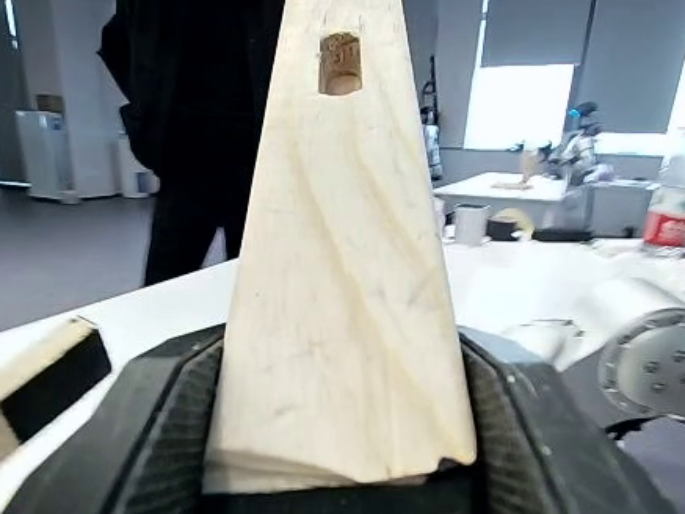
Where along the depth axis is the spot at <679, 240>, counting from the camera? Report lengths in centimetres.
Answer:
about 97.1 cm
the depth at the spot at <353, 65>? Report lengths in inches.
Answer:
about 4.9 in
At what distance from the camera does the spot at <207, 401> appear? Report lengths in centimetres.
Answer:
about 7.4 cm
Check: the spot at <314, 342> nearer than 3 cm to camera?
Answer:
no
